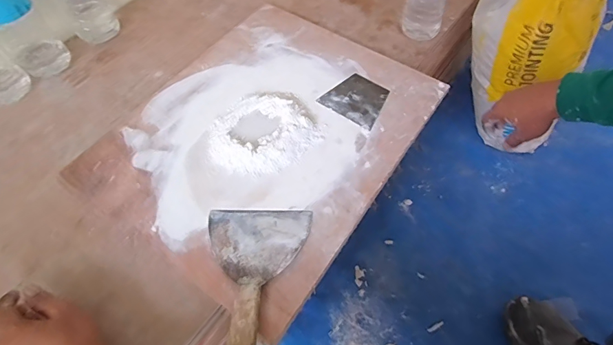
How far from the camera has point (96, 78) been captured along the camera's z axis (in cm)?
77.7

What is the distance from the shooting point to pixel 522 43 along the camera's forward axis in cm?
65.0

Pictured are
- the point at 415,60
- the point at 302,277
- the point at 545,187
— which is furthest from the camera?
the point at 545,187

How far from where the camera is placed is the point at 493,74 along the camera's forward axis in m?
0.735

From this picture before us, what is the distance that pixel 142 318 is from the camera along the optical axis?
549 millimetres

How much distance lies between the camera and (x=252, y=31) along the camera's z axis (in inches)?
30.54

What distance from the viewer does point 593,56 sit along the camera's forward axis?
1.046 meters

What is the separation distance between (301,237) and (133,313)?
0.748ft

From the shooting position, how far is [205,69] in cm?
74.0

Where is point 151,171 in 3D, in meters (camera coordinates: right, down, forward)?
(-0.230, -0.003, 0.636)

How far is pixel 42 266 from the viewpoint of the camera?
22.91 inches

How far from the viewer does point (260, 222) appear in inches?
22.82

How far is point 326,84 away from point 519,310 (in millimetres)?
512

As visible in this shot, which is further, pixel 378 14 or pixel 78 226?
pixel 378 14

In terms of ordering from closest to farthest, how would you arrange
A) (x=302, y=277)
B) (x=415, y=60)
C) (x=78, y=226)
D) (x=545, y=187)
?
1. (x=302, y=277)
2. (x=78, y=226)
3. (x=415, y=60)
4. (x=545, y=187)

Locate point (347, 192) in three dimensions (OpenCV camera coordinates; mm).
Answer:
(63, 28, 591)

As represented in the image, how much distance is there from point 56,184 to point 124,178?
3.93 inches

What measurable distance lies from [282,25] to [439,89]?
332mm

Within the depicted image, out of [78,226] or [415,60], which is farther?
[415,60]

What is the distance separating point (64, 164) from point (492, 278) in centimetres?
76.2

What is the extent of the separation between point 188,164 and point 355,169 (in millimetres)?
252

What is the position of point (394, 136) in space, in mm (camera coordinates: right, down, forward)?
(143, -59, 630)
